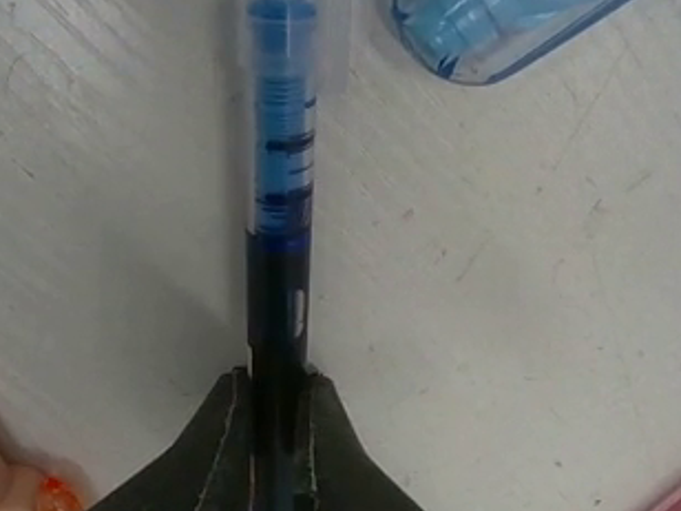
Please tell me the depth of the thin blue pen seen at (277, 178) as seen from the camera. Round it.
About 5in from the camera.

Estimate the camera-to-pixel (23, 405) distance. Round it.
Around 6in.

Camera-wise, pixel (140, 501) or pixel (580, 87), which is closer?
Should be pixel (140, 501).

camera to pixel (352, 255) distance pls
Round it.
About 5in from the camera.

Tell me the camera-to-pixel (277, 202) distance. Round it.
The depth is 5in.

